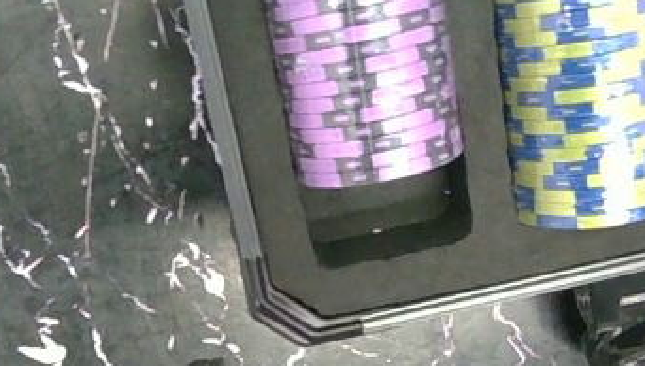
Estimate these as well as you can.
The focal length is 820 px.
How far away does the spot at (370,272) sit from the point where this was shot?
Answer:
The spot at (370,272) sits about 0.203 m away.
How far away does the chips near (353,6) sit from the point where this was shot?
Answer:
The chips near (353,6) sits about 0.172 m away.
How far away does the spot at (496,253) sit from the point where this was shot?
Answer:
The spot at (496,253) sits about 0.205 m away.
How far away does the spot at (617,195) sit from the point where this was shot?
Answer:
The spot at (617,195) sits about 0.187 m away.
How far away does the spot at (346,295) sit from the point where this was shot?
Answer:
The spot at (346,295) sits about 0.203 m away.
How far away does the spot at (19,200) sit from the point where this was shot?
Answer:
The spot at (19,200) sits about 0.238 m away.
